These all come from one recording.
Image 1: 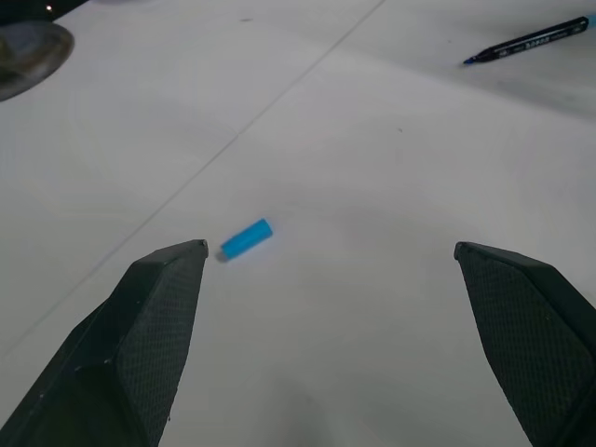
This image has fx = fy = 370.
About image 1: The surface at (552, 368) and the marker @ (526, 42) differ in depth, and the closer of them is the surface at (552, 368).
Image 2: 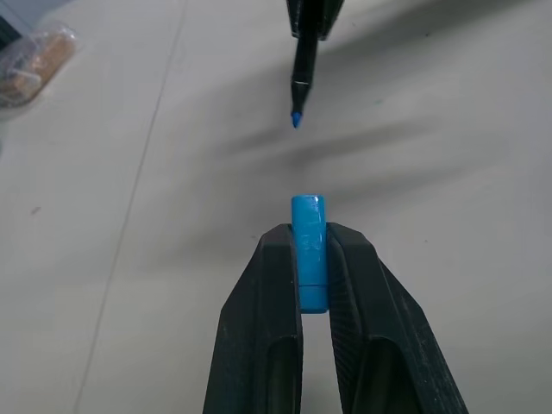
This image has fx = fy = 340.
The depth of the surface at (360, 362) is 6.2 centimetres.
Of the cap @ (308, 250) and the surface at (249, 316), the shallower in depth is the surface at (249, 316).
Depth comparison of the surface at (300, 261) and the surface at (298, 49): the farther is the surface at (298, 49).
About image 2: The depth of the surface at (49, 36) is 47.9 centimetres.
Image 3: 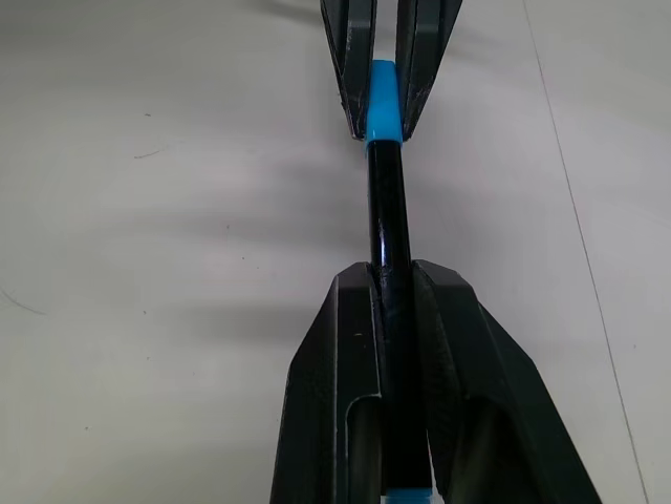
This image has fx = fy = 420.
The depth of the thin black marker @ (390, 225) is 9.8 centimetres.
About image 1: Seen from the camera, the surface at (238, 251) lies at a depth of 22.5 centimetres.
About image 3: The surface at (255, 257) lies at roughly 17.7 centimetres from the camera.
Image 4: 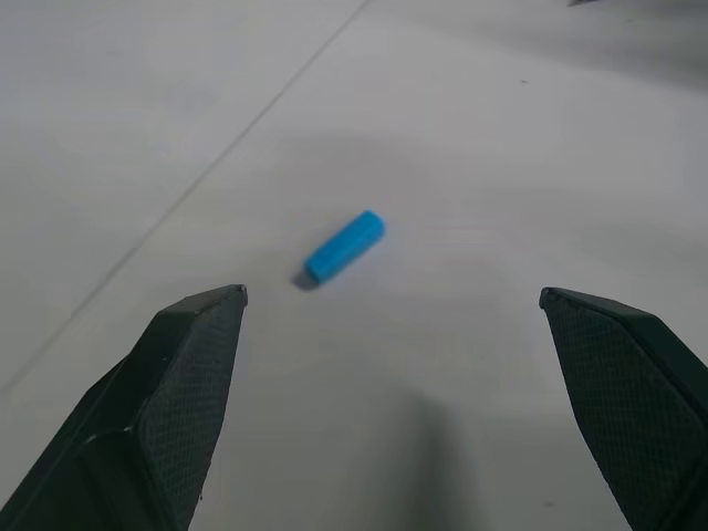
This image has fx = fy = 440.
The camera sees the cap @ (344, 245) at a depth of 15.4 centimetres.
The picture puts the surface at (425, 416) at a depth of 11.9 centimetres.
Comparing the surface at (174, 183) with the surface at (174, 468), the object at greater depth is the surface at (174, 183).
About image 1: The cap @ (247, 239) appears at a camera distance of 22.5 centimetres.
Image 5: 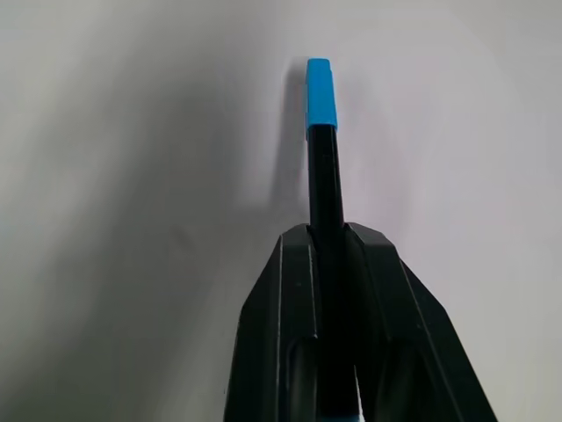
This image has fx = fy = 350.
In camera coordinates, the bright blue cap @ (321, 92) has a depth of 12.1 centimetres.
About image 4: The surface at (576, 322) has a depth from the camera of 8.6 centimetres.
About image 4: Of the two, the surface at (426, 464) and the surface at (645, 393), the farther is the surface at (426, 464).
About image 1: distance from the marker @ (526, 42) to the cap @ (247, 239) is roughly 26.8 centimetres
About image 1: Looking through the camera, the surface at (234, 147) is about 28.7 centimetres away.
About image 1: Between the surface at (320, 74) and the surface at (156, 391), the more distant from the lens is the surface at (320, 74).
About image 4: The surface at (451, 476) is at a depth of 11.0 centimetres.
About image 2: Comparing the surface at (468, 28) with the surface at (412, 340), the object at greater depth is the surface at (468, 28).
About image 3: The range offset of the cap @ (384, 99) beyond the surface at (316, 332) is 4.3 centimetres.
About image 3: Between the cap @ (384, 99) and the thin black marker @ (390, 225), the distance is 4.0 centimetres.
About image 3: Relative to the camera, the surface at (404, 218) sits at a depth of 10.0 centimetres.
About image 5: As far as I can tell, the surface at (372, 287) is 6.4 centimetres from the camera.
